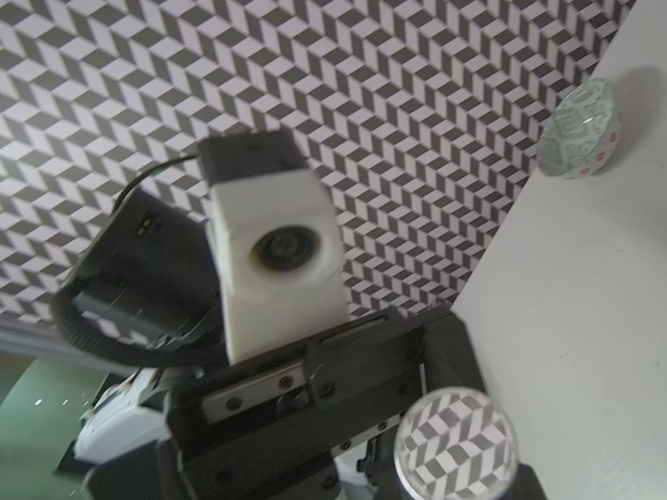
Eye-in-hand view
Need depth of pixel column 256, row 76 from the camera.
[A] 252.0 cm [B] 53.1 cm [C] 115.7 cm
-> [B] 53.1 cm
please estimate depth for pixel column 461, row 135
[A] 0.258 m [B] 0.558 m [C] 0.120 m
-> [B] 0.558 m
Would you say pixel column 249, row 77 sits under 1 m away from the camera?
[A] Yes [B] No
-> [A] Yes
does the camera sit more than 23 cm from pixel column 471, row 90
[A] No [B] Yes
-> [B] Yes
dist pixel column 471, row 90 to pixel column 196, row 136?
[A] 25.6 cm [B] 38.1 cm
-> [B] 38.1 cm
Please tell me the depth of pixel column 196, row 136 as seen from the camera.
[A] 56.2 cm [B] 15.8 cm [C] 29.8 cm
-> [A] 56.2 cm
